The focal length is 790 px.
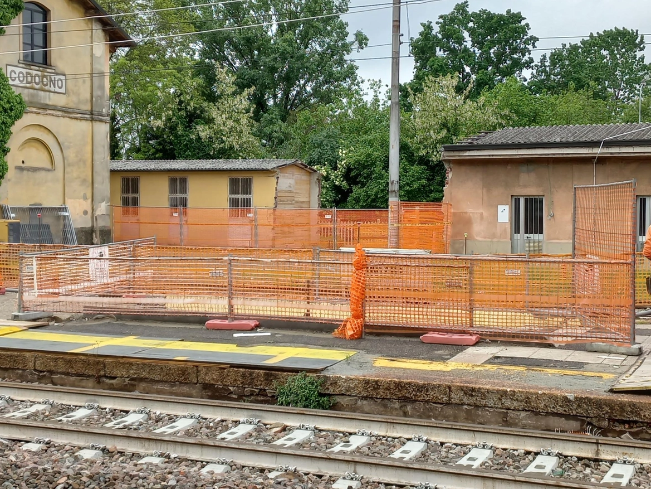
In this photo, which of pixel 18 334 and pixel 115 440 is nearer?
pixel 115 440

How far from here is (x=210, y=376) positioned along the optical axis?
963 centimetres

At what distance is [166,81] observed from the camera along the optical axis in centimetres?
4814

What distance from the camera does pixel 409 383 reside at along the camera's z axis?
8.56 m

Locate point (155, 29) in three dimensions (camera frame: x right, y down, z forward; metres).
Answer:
(-10.53, -13.34, 49.68)

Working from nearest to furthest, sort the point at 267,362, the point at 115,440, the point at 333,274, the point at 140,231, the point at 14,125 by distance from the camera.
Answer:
1. the point at 115,440
2. the point at 267,362
3. the point at 333,274
4. the point at 14,125
5. the point at 140,231

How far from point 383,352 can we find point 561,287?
2.59 meters

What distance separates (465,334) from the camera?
1116 cm

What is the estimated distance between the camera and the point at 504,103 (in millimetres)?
44475

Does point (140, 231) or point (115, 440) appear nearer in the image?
point (115, 440)

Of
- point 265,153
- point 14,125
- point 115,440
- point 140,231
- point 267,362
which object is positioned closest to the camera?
point 115,440

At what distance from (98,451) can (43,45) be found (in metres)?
24.1

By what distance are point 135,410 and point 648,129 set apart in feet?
61.0

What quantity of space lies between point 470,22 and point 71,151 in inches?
1971

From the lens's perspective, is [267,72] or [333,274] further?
[267,72]

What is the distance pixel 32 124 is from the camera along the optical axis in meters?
28.0

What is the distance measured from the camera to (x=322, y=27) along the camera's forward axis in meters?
62.4

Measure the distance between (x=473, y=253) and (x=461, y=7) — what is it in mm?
53943

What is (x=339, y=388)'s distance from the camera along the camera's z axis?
8.92m

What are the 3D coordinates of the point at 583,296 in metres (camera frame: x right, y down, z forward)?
(3.43, 0.69, 10.42)

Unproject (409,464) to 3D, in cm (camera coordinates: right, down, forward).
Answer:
(69, 180, 645)

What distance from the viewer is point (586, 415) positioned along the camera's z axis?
7.72 metres

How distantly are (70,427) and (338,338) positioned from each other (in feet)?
15.1
